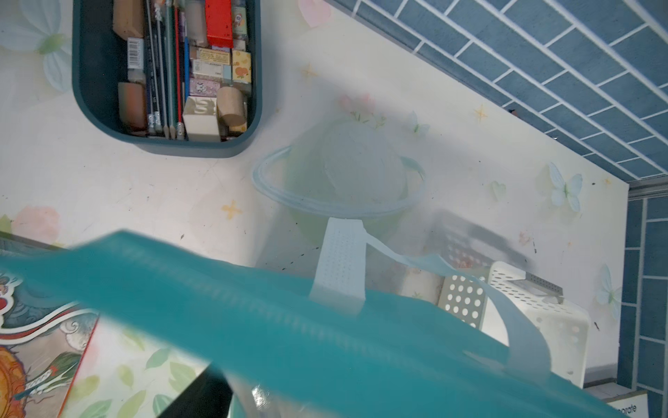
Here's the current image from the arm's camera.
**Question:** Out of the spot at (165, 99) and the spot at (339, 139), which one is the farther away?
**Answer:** I think the spot at (339, 139).

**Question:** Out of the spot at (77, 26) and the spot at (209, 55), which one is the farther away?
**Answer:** The spot at (209, 55) is further away.

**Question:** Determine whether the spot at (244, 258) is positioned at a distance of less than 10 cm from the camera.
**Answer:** no

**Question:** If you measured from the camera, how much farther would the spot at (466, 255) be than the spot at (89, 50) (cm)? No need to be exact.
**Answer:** The spot at (466, 255) is farther by 17 cm.

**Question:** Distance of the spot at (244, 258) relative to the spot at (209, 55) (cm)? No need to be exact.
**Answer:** Estimated: 23 cm.

